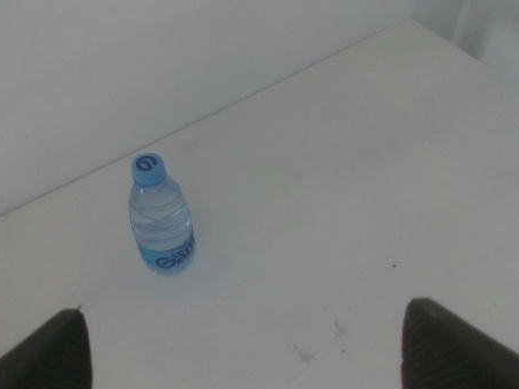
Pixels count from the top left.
**Please report the distance between the fingertips and the bottle at pixel x=157, y=203. Answer in millimeters. No need to be exact.**
I estimate 411 mm.

